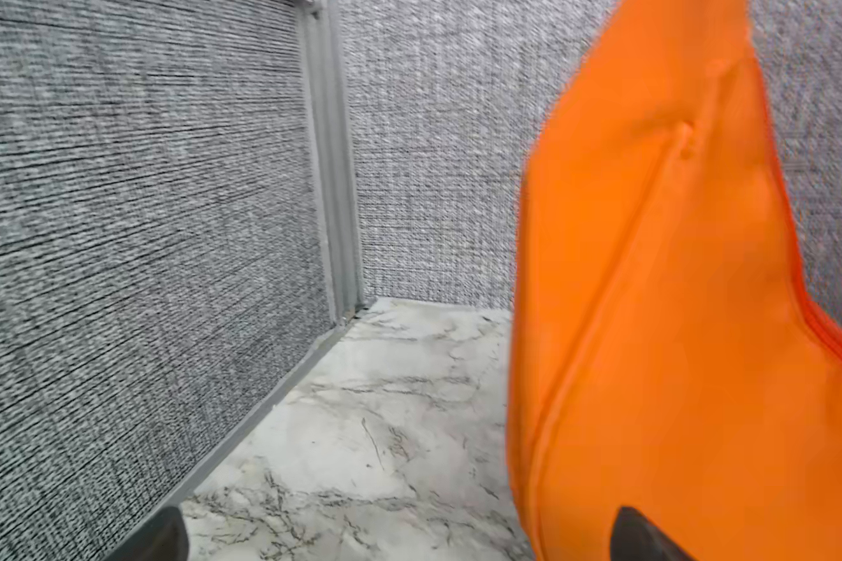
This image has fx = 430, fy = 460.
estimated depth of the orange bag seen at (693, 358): 13.2 cm.
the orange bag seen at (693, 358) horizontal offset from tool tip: Right by 9.4 cm.
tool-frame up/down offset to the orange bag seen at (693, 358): Up by 0.9 cm.
